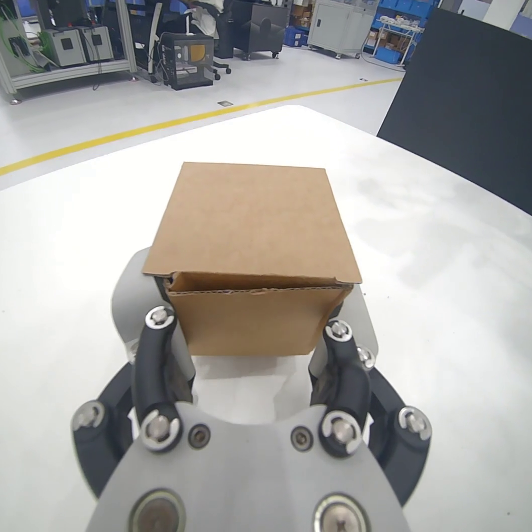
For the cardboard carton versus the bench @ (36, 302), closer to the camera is the cardboard carton.
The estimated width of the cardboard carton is 9 cm.
